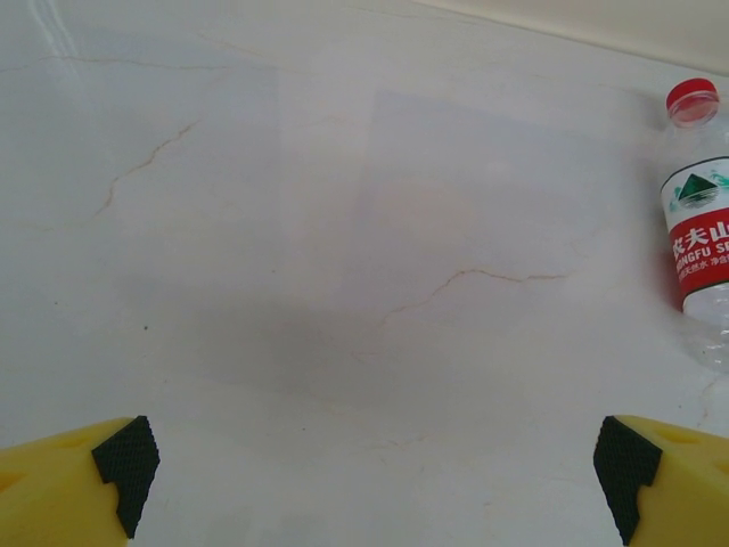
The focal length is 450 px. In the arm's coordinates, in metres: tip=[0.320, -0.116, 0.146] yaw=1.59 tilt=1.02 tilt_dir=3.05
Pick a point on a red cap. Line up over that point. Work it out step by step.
Red cap: at (687, 88)
Where the gripper would land: (323, 500)
Error right in the picture ≈ 0.263 m
Error up in the picture ≈ 0.281 m
Picture right, in the arm's axes = (cos(yaw), sin(yaw)) = (cos(1.59), sin(1.59)) = (-0.019, 1.000)
Picture up, in the arm's axes = (-sin(yaw), cos(yaw)) = (-1.000, -0.019)
Move = error right × picture right + error up × picture up = 0.263 × (-0.019, 1.000) + 0.281 × (-1.000, -0.019) = (-0.286, 0.258) m
New position = tip + move = (0.320, -0.116) + (-0.286, 0.258) = (0.034, 0.142) m
Distance to move = √((-0.286)² + 0.258²) = 0.385 m
Lined up to begin with (within 0.02 m)? 0.385 ≥ 0.02, so no
